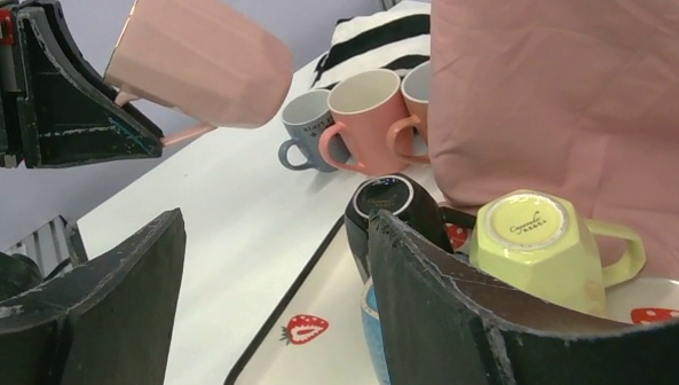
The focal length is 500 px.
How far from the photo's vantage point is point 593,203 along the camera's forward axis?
0.444 metres

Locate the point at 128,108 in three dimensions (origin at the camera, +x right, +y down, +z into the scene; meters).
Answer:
(-0.146, -0.058, 0.325)

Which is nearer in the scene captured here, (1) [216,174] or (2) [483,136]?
(2) [483,136]

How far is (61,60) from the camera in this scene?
0.279m

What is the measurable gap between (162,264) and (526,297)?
79 mm

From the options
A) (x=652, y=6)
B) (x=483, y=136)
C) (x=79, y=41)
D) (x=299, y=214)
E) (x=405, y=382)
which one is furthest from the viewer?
(x=79, y=41)

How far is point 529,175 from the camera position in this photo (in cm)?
44.4

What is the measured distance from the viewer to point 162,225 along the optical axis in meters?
0.122

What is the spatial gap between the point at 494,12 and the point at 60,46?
27.9 cm

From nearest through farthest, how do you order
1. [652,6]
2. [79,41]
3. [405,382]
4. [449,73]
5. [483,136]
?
[405,382]
[652,6]
[449,73]
[483,136]
[79,41]

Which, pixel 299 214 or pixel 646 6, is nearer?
pixel 646 6

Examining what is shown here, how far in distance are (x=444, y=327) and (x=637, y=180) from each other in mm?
431

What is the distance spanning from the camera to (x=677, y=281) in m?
0.386

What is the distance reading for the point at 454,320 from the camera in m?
0.081

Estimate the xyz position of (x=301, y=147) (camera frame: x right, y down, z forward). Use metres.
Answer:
(-0.046, -0.054, 0.581)

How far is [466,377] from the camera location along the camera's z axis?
0.252ft

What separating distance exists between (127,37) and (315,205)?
0.345 metres

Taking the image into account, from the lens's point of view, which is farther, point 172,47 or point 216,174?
point 216,174

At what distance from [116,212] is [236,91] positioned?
0.506 metres

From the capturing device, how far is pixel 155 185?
0.737 meters

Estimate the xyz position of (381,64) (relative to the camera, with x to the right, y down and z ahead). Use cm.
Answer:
(5.5, -17.2, 66.6)

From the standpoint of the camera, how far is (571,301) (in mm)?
323

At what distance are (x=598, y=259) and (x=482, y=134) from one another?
0.120 metres
